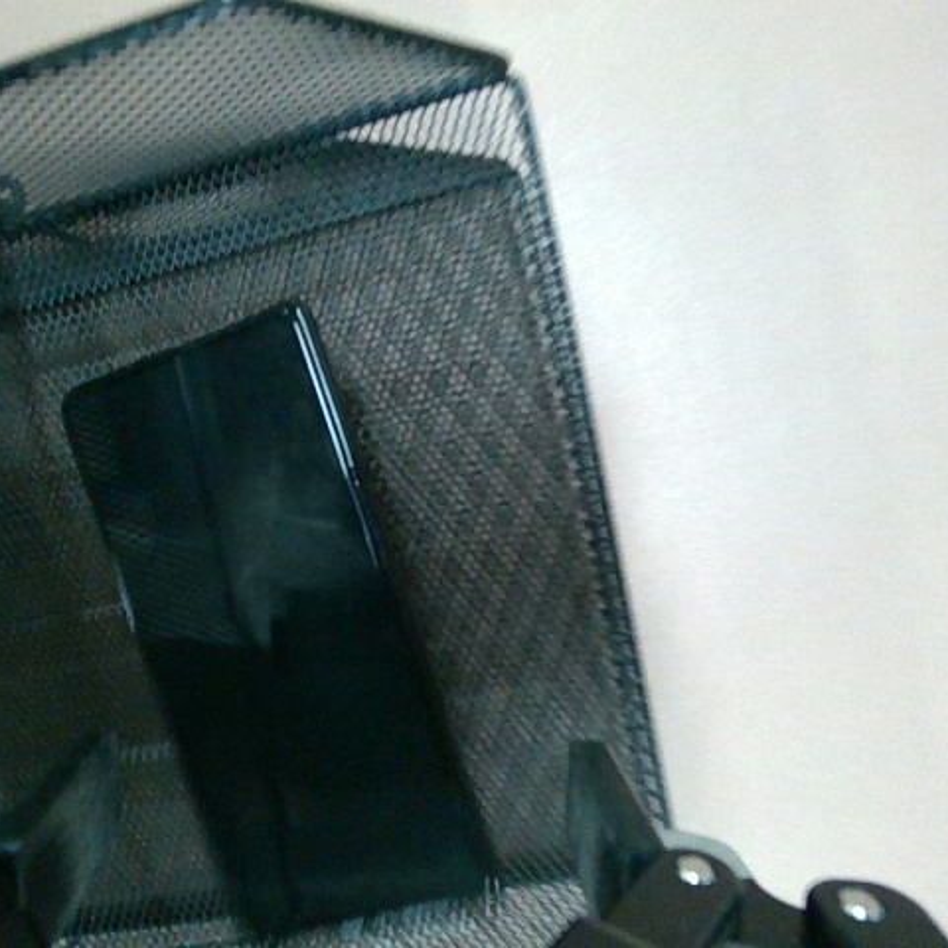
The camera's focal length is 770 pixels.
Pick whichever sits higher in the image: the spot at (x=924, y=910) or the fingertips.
The fingertips.

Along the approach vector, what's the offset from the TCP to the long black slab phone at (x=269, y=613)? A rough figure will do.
About 2 in.

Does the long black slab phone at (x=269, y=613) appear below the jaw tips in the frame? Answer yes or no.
No.

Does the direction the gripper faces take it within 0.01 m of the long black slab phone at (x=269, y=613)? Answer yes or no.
No.

